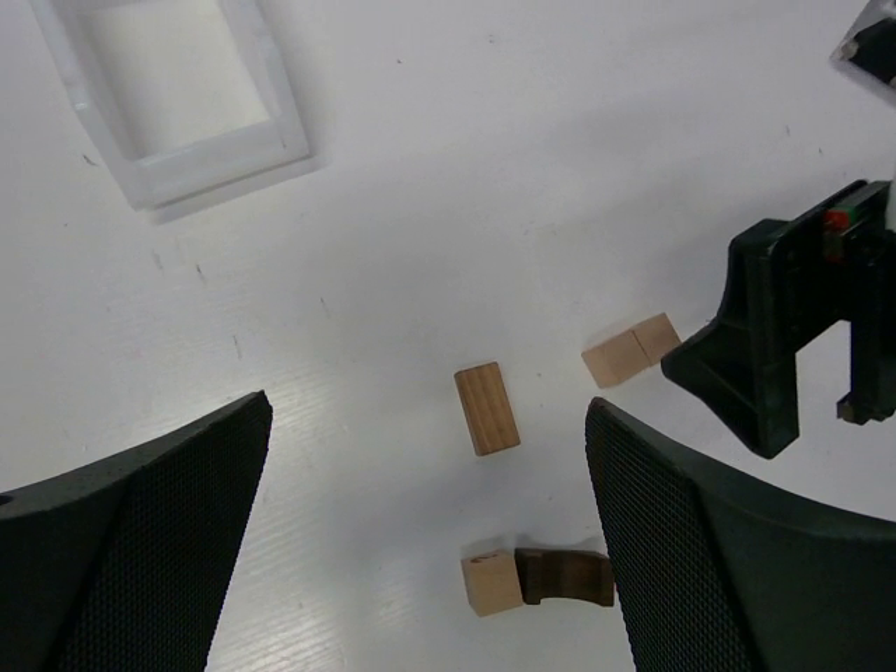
Ranking the objects by how close they appear to the image's bottom edge, closest first, does the tan oblong block at (486, 406) rank above the dark brown arch?
No
If I push the white rectangular plastic bin at (175, 84) from its left side, will it move toward the centre or away from the centre of the photo?
Toward the centre
